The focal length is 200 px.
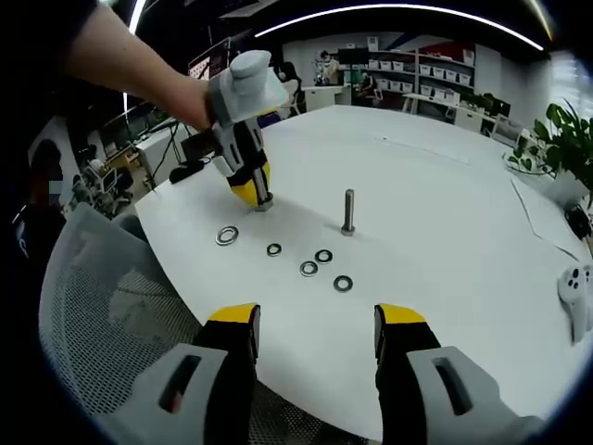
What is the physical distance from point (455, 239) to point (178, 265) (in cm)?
37.9

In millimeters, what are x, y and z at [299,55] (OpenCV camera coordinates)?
(-256, -4578, 3947)

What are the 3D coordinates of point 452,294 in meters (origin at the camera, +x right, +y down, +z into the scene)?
(0.152, 0.077, 0.155)

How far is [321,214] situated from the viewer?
273mm

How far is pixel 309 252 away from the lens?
0.22 m

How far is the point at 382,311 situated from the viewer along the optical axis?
0.309ft

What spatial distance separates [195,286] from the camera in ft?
0.65

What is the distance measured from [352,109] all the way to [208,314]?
3.464 ft

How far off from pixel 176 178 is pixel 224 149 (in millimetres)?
358

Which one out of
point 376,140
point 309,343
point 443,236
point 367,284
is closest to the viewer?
point 309,343

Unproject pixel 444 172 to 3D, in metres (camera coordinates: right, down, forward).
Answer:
(0.292, -0.104, 0.341)

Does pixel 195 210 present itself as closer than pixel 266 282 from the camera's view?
No

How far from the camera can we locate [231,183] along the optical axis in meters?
0.24

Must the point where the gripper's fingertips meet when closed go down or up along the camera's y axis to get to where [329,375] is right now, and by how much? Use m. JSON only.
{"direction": "down", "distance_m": 0.070}

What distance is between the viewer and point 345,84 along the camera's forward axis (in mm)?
3345

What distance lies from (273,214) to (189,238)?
14.1 centimetres

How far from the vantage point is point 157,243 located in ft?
0.86

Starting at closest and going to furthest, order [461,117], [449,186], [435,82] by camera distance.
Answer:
[449,186] → [461,117] → [435,82]

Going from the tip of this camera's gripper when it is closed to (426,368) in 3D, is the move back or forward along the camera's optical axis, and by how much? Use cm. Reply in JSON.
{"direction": "back", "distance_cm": 8.3}

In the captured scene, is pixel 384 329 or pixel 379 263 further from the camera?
pixel 379 263

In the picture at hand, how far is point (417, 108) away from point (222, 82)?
15.475ft

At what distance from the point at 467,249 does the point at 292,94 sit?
2.47 meters

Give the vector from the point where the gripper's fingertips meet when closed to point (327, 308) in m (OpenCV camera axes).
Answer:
(0.006, 0.026, 0.043)

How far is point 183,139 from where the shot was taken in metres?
1.73

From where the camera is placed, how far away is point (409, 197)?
0.942 feet

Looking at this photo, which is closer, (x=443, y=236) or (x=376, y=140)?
(x=443, y=236)

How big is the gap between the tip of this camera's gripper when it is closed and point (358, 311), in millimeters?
57
